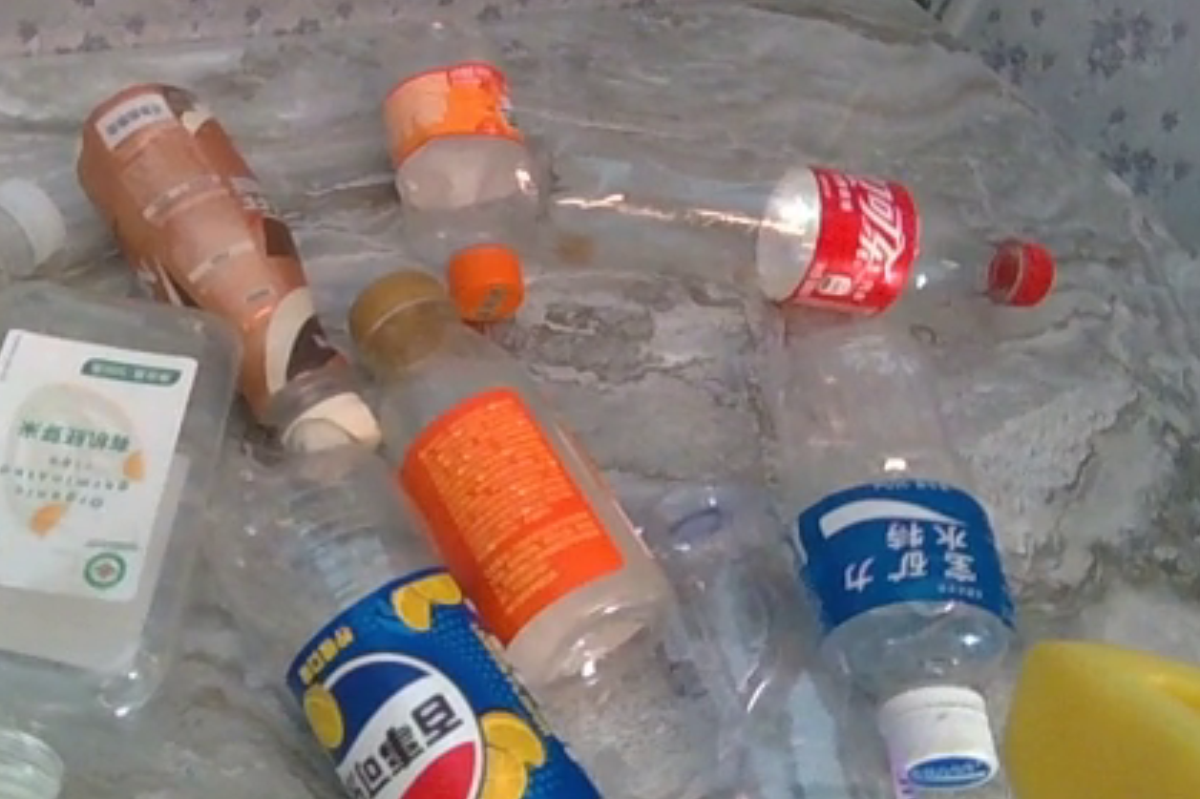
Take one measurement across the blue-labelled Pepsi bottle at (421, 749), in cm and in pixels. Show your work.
Actual span ~ 5.4 cm
Edge pixels: (347, 795), (521, 689)
Span in the image = sqrt((521 - 347)**2 + (795 - 689)**2) = 204 px
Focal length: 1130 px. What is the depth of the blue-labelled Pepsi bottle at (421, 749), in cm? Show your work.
Depth = focal length * actual span / span in the image = 1130 * 5.4 / 204 = 29.9 cm
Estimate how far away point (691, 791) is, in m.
0.35
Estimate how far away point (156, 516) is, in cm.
31.8
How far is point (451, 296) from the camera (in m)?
0.46
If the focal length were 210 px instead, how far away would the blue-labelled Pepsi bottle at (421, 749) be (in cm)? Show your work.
Depth = focal length * actual span / span in the image = 210 * 5.4 / 204 = 5.6 cm
